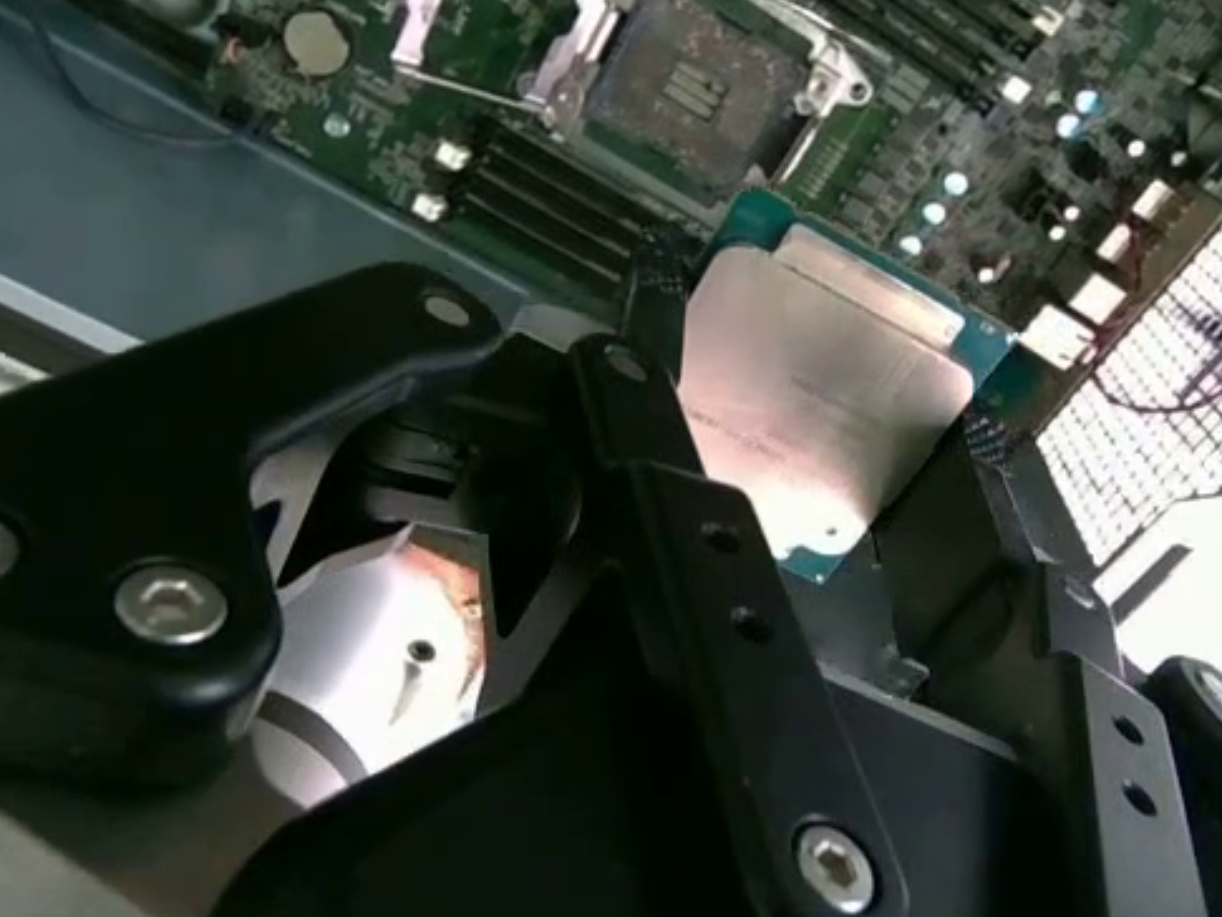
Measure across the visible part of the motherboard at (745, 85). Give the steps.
Physical size ≈ 32.8 cm
Edges: (210, 85), (1193, 85)
Size in pixels = 1193 - 210 = 983 px
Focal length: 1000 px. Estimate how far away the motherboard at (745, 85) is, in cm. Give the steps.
Depth = focal length × physical size / size in pixels = 1000 × 32.8 / 983 = 33.4 cm
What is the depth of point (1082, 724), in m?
0.090
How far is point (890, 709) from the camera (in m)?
0.088
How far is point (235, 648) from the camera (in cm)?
6.3
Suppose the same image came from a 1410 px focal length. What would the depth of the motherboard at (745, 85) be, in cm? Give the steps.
Depth = focal length × physical size / size in pixels = 1410 × 32.8 / 983 = 47.0 cm
